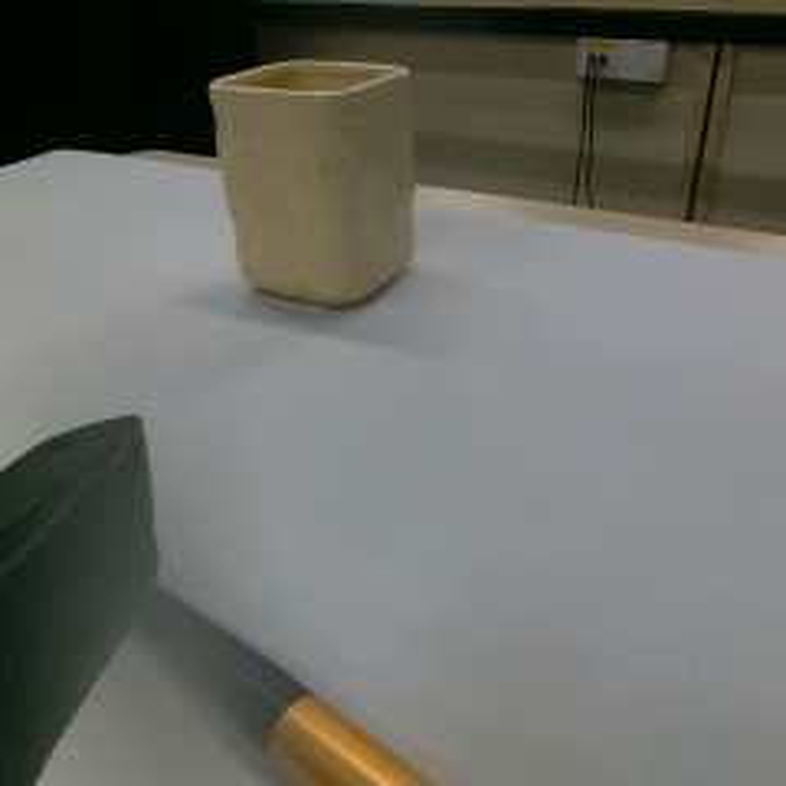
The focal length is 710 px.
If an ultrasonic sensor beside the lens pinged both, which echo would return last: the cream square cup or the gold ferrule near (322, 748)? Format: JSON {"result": "the cream square cup"}
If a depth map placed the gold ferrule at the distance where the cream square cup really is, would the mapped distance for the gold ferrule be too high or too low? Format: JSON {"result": "too high"}
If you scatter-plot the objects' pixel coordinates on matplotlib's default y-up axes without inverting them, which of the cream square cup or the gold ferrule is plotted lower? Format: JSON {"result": "the cream square cup"}
